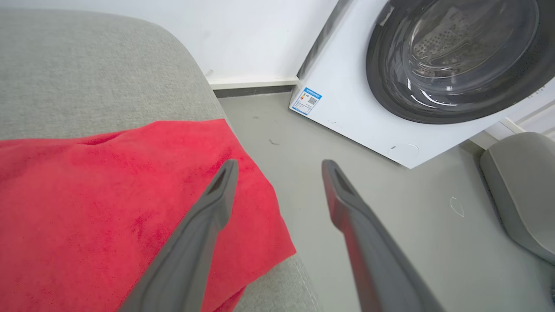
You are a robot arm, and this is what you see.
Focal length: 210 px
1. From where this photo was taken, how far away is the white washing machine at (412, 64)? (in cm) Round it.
56 centimeters from the camera.
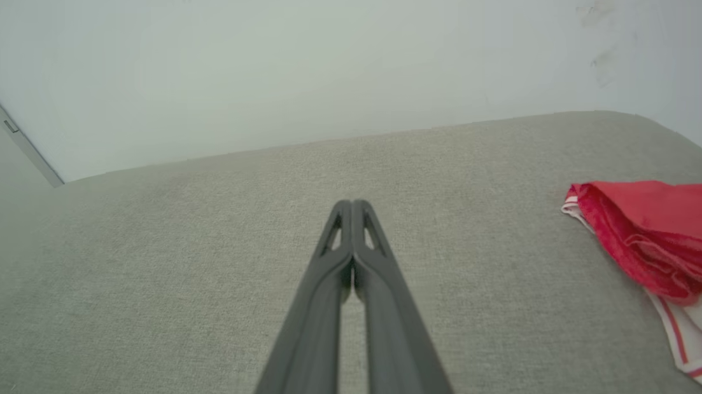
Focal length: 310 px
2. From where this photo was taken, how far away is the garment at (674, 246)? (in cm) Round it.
18 centimeters from the camera.
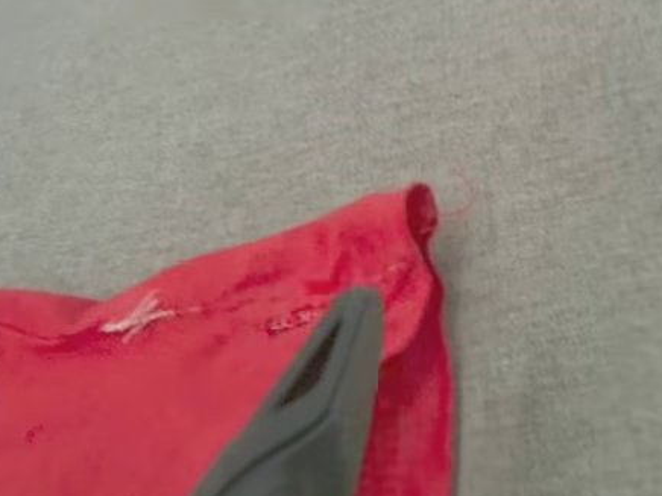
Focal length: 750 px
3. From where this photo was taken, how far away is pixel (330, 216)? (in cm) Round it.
18 centimeters from the camera.
